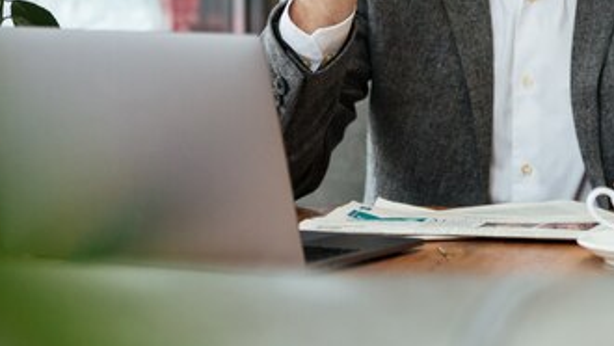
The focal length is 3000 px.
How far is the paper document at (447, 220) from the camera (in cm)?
241.6
